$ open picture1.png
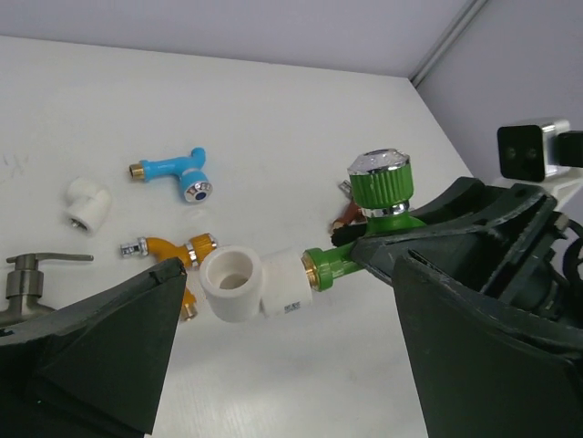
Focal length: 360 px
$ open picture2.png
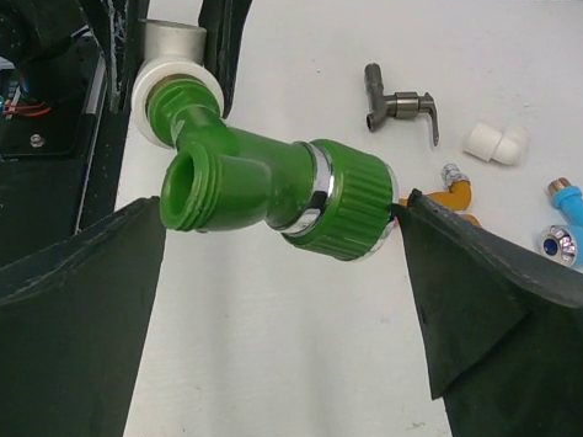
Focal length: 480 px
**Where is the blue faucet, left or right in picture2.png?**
right

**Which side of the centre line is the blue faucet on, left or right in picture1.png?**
left

